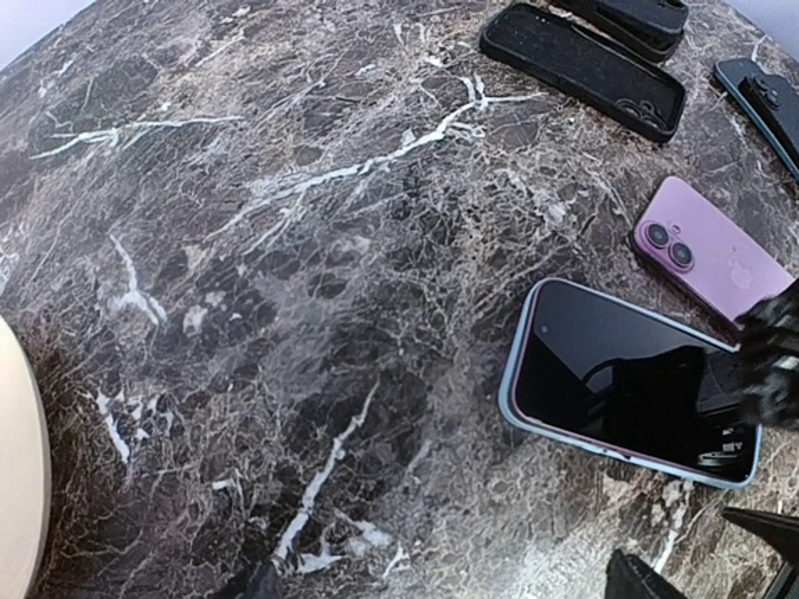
Suppose the picture is rotated 270 degrees clockwise. Is the purple phone then in the bottom or top half?
top

If the left half of the photo were blacked out, could you still see the purple phone?
yes

